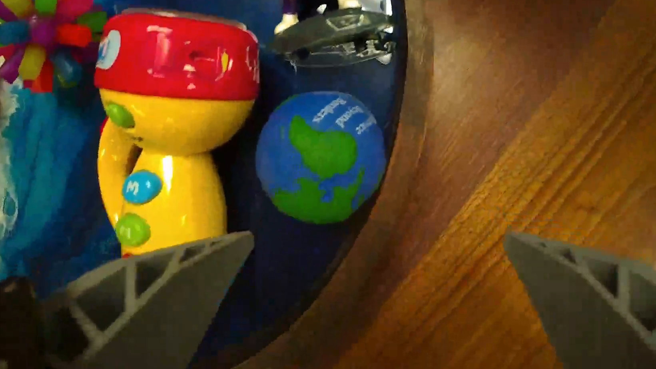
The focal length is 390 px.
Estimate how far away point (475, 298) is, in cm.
23.7
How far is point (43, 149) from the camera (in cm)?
23.4
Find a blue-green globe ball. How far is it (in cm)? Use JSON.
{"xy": [322, 161], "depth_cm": 16.8}
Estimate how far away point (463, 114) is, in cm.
23.7
